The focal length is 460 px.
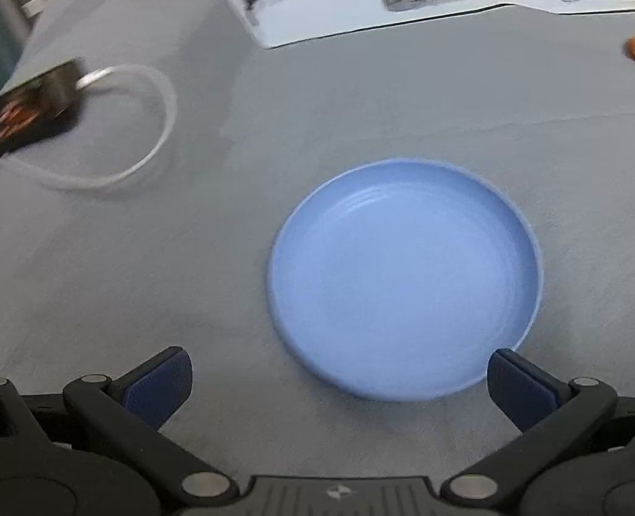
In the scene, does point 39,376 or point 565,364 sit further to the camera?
point 565,364

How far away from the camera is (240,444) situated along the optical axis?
27.1 centimetres

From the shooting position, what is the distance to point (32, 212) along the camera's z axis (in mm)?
248

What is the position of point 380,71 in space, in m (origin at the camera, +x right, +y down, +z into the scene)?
(0.069, -0.207, 0.473)

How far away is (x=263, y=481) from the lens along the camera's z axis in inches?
2.48

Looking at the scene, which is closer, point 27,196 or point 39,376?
point 39,376

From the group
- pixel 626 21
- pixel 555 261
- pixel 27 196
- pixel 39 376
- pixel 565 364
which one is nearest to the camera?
pixel 39 376

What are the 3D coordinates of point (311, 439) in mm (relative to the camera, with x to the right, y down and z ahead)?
(-5, 119, 283)

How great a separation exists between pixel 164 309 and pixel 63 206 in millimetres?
94

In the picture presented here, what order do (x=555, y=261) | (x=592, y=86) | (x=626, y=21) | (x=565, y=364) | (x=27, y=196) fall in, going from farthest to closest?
(x=626, y=21) > (x=592, y=86) > (x=555, y=261) > (x=565, y=364) > (x=27, y=196)

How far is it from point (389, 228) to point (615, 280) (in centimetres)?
18.9

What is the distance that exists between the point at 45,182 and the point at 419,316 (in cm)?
27.4

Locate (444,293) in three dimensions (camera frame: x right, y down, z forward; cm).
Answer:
(9.3, 2.7, 32.4)

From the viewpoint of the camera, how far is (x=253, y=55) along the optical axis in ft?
1.665

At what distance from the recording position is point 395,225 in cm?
36.0

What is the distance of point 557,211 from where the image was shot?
1.134 ft

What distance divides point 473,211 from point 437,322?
0.321 ft

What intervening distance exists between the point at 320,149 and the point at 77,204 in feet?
0.769

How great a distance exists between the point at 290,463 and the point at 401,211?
211 millimetres

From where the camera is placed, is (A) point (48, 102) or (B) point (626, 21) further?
(B) point (626, 21)

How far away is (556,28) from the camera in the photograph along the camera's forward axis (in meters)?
0.463

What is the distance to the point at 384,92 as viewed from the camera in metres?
0.455

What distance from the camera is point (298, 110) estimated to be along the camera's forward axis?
45.7cm
